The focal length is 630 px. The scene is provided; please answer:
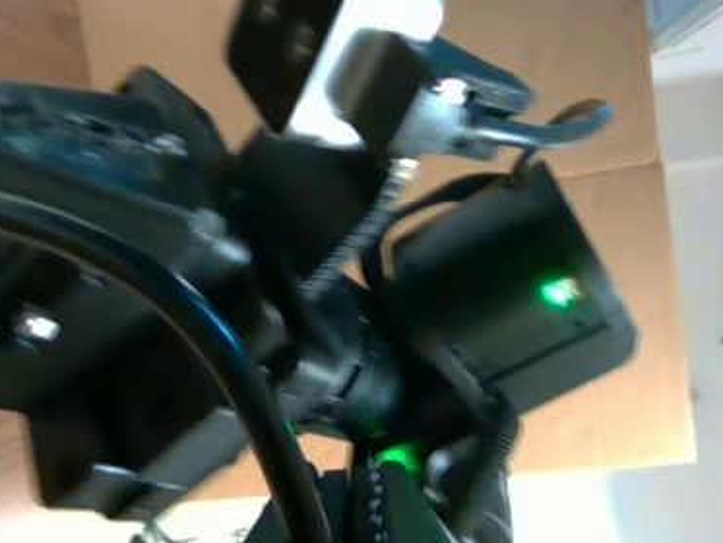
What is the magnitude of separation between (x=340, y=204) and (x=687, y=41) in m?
2.491

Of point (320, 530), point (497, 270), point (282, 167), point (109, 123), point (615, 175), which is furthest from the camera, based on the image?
point (615, 175)

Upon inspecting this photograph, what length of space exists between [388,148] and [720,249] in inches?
143.72

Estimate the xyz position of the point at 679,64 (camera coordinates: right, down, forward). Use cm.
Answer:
(138.0, -89.8, 275.1)

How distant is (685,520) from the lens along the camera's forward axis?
3.453 m

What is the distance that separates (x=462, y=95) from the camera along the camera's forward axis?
0.138 meters

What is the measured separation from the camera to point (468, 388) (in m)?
0.208

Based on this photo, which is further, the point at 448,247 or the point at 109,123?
the point at 448,247

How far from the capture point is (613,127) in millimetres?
806

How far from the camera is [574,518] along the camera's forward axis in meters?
3.563

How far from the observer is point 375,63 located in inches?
5.06

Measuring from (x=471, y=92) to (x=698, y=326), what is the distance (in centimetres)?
366.9

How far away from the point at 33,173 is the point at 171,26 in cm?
88.1

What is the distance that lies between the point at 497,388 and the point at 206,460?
10.2 cm

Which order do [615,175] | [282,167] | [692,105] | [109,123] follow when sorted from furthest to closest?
[692,105], [615,175], [282,167], [109,123]

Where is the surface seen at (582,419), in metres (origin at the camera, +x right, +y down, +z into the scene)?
(0.299, 0.201, 0.858)

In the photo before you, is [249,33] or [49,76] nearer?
[249,33]

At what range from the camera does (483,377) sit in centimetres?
20.4

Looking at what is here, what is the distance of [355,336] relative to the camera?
0.194m

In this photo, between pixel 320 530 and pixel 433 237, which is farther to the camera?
pixel 433 237

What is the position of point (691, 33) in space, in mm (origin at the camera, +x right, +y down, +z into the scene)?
(1109, -801, 2132)

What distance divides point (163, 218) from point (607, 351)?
0.140m

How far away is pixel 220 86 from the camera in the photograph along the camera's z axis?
0.897 m
